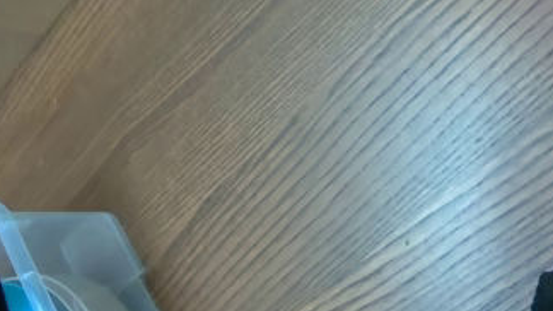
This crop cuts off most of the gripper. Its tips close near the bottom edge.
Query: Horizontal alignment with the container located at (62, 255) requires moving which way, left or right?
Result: Left.
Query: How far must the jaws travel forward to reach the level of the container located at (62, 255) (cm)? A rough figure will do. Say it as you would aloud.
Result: Thirty-one centimetres.
